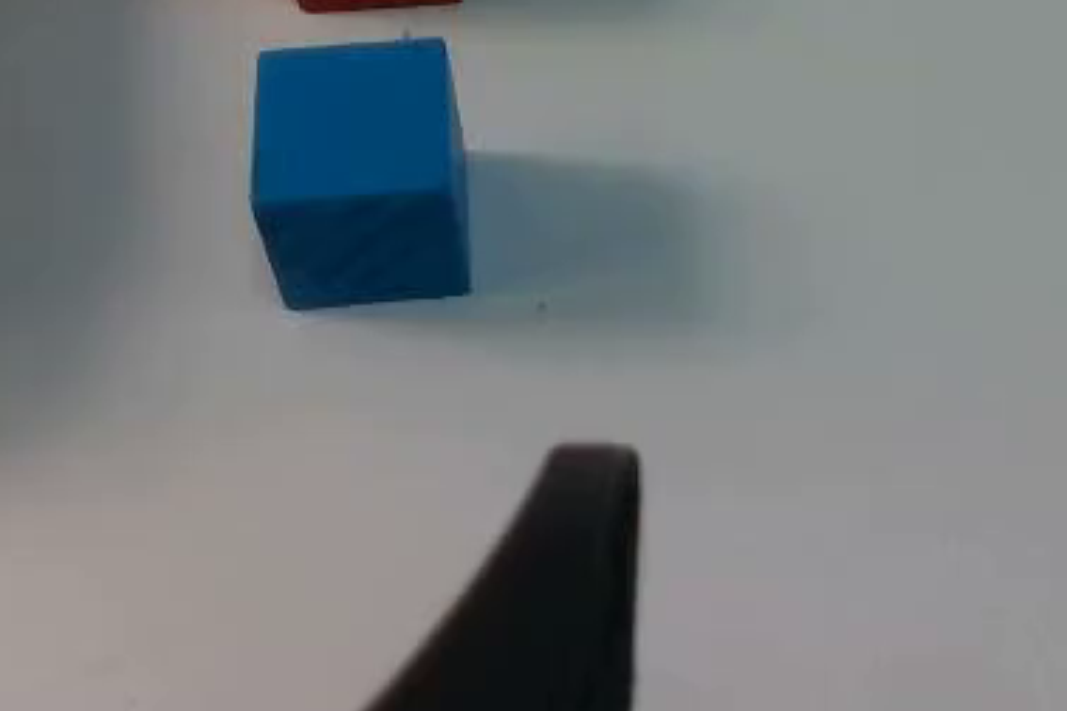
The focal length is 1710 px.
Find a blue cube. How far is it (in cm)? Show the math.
Location: (357, 122)
Endpoints: (347, 45), (367, 301)
Size in the image = √((367 - 347)² + (301 - 45)²) = 257 px
True size ≈ 6.7 cm
Depth = focal length × true size / size in the image = 1710 × 6.7 / 257 = 44.6 cm
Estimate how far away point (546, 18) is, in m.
0.522
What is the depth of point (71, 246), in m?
0.466
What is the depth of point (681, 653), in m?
0.395
